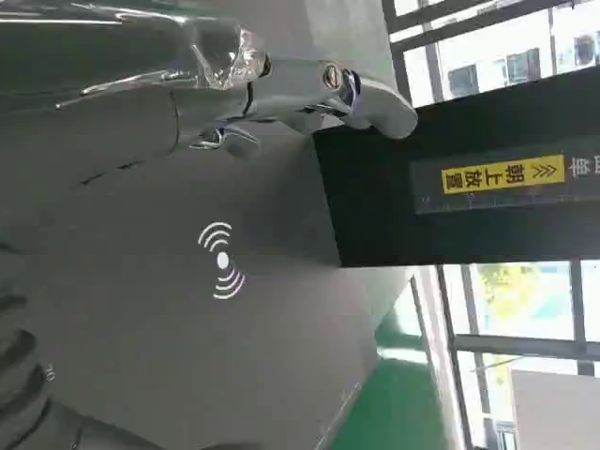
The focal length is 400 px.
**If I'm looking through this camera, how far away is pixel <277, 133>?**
37.8 centimeters.

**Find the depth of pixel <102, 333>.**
20.1 centimeters.

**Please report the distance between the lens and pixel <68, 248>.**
18.8 centimeters.

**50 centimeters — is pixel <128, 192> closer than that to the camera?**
Yes.

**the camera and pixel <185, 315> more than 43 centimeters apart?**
No.

